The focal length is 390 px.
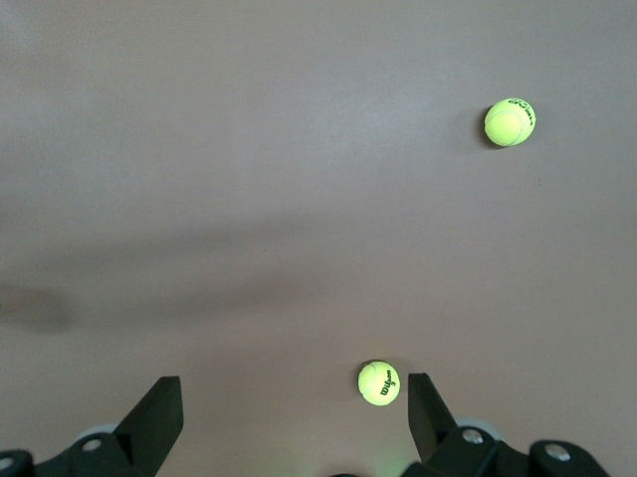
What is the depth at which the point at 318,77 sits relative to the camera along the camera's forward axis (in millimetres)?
576

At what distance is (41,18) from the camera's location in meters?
0.56

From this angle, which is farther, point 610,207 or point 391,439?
point 391,439

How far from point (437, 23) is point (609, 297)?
52.9 centimetres

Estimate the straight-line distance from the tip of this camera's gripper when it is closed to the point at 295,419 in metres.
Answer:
0.59

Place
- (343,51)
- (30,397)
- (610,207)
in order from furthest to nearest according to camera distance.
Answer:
(30,397), (610,207), (343,51)

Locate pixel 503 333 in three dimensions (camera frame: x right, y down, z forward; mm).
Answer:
(313, 160, 657)

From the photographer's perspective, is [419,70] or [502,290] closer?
[419,70]

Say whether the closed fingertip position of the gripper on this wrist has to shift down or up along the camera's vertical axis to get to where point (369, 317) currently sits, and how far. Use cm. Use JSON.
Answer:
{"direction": "down", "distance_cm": 7.2}

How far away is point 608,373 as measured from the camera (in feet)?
2.20

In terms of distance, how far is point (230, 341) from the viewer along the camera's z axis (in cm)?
66.2

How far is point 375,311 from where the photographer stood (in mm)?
650

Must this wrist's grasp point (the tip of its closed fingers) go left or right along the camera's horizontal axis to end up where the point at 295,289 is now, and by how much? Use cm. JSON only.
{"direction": "left", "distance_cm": 3.2}

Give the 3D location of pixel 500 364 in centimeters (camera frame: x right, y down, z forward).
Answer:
(31.3, 21.7, 66.8)

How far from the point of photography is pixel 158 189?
61.0cm

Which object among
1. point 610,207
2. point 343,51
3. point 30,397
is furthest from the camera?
point 30,397

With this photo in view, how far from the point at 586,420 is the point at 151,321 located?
793 mm

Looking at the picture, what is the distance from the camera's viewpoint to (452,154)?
59.8 centimetres

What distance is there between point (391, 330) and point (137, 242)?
17.61 inches

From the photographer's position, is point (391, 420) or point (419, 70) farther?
point (391, 420)

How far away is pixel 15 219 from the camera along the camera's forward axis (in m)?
0.62

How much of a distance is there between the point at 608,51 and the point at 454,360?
21.13 inches

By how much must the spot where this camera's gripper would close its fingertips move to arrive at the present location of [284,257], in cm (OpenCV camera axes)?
(-4.9, -3.1, 46.9)

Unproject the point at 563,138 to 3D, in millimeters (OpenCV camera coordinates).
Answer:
(377, -158, 592)

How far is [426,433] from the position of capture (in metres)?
0.12

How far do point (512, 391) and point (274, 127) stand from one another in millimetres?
609

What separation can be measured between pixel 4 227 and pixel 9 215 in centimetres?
2.2
